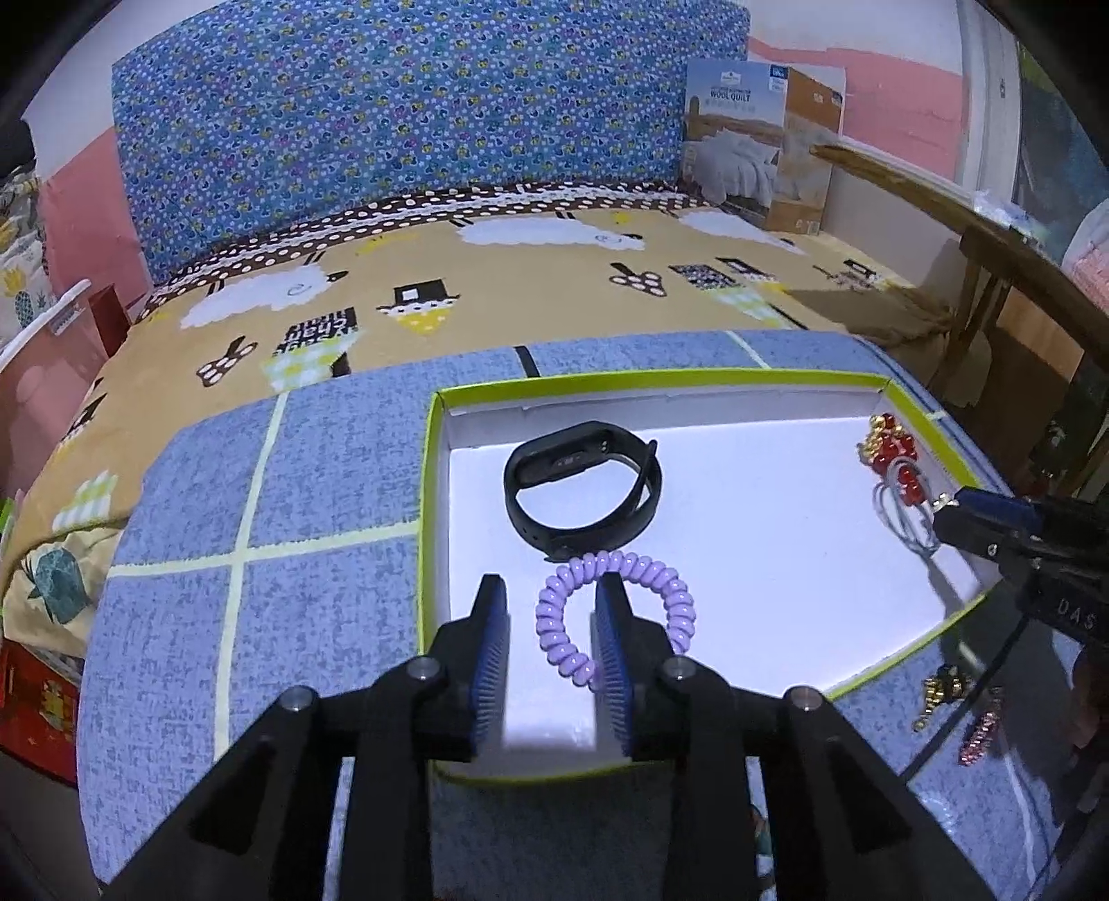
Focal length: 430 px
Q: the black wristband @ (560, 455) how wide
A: I'd say 6.2 cm.
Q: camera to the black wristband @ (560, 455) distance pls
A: Its depth is about 17.6 cm.
